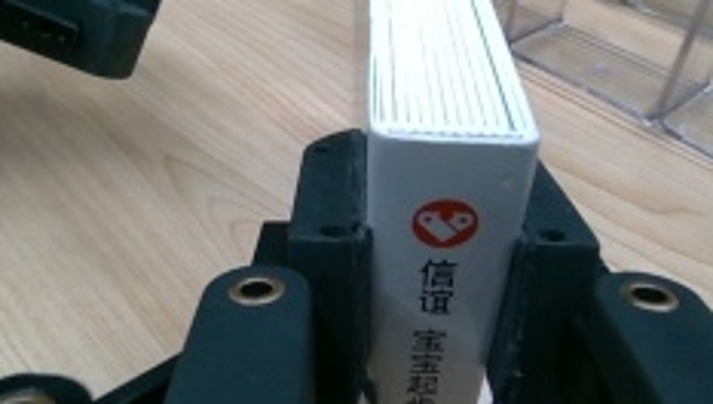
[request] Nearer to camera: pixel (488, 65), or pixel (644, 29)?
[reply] Pixel (488, 65).
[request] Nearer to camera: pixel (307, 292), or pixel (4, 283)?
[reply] Pixel (307, 292).
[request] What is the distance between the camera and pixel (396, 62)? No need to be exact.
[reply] 8 centimeters.
